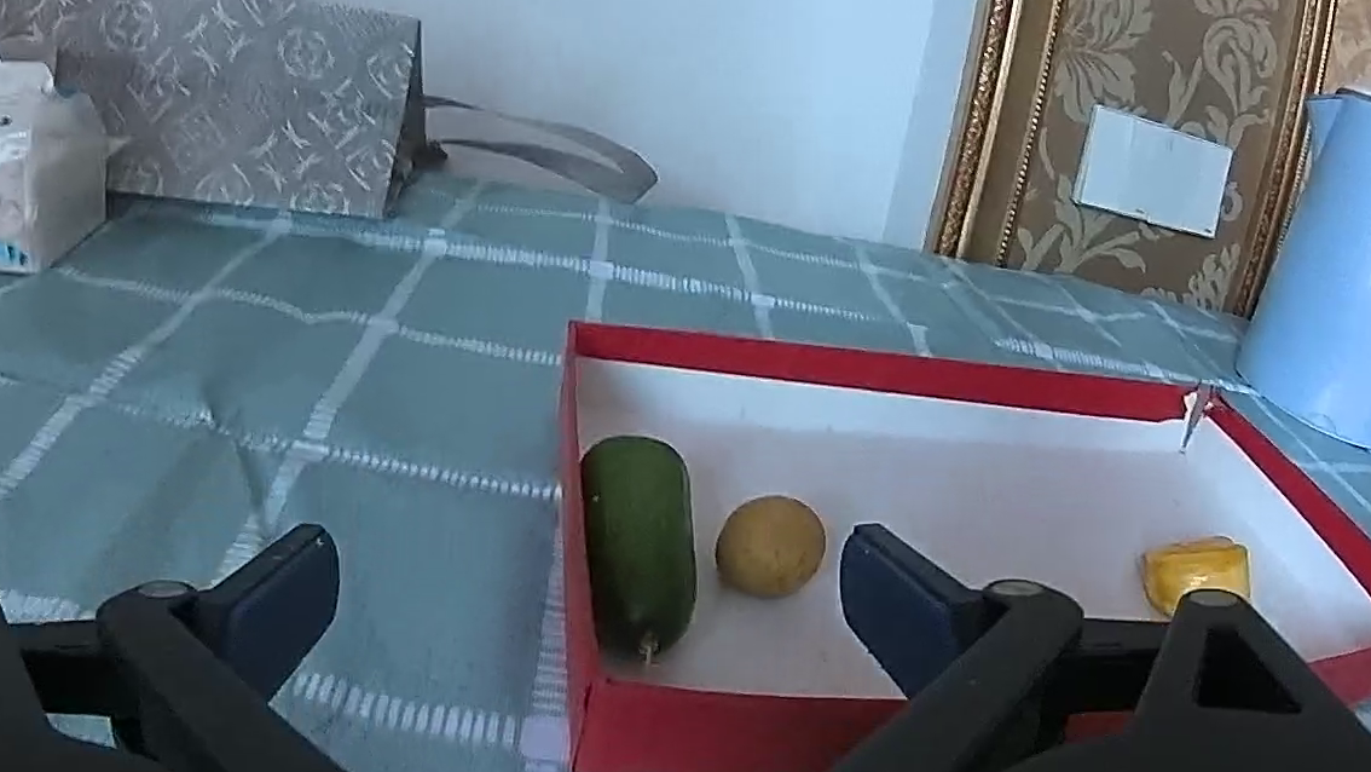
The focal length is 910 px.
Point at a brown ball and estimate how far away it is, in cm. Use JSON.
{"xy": [769, 546], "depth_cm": 25.1}
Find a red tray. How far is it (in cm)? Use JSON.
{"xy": [844, 713], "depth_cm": 17.7}
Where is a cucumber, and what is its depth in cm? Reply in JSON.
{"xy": [638, 542], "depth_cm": 22.6}
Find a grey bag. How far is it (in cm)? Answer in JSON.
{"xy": [226, 94], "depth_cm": 48.2}
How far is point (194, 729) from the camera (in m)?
0.07
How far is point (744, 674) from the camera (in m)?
0.23
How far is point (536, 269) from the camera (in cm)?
48.9
